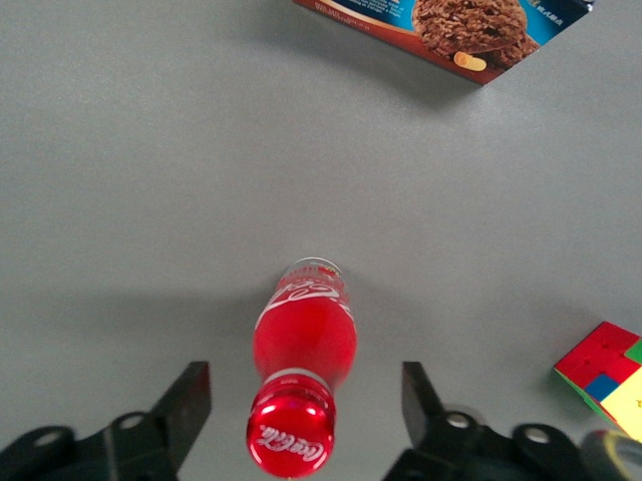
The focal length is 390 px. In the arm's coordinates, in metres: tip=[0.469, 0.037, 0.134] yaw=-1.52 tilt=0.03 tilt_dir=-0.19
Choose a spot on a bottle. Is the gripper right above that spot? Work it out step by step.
Bottle: pixel (304, 331)
Where the gripper would land: (301, 373)
Error right in the picture ≈ 0.001 m
Error up in the picture ≈ 0.011 m
Picture right, in the arm's axes = (cos(yaw), sin(yaw)) = (cos(-1.52), sin(-1.52)) = (0.051, -0.999)
Picture up, in the arm's axes = (-sin(yaw), cos(yaw)) = (0.999, 0.051)
Move = error right * picture right + error up * picture up = 0.001 * (0.051, -0.999) + 0.011 * (0.999, 0.051) = (0.011, 0.000) m
New position = tip + move = (0.469, 0.037) + (0.011, 0.000) = (0.480, 0.037) m
Length of the move = sqrt(0.011^2 + 0.000^2) = 0.011 m
Lined up (within 0.02 m)? 0.011 < 0.02, so yes
